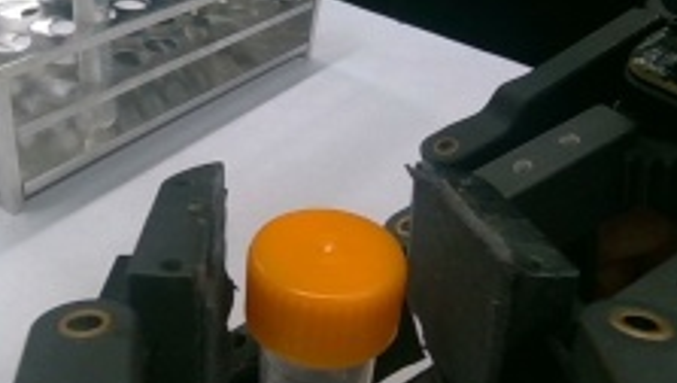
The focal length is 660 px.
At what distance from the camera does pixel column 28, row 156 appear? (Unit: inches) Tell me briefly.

10.8 inches or so.

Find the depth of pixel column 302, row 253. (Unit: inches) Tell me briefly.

The depth is 3.5 inches.

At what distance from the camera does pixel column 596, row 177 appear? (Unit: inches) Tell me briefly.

About 5.3 inches.

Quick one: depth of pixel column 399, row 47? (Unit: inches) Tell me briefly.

It's about 19.4 inches away.

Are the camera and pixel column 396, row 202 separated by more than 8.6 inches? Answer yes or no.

Yes.

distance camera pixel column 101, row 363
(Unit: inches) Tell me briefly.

I'd say 2.5 inches.

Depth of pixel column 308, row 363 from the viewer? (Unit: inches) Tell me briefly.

The depth is 3.4 inches.

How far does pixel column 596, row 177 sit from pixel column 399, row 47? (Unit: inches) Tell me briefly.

It's about 14.7 inches.

